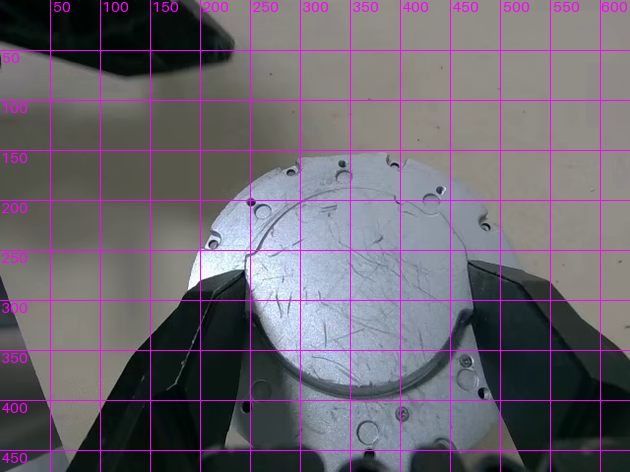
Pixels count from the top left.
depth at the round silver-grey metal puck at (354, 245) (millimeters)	100
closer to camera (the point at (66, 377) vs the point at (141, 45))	point at (141, 45)
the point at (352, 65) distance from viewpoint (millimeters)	166
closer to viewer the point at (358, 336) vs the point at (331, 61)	point at (358, 336)
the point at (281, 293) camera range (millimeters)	96
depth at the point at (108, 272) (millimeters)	139
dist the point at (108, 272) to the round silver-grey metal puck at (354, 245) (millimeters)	93
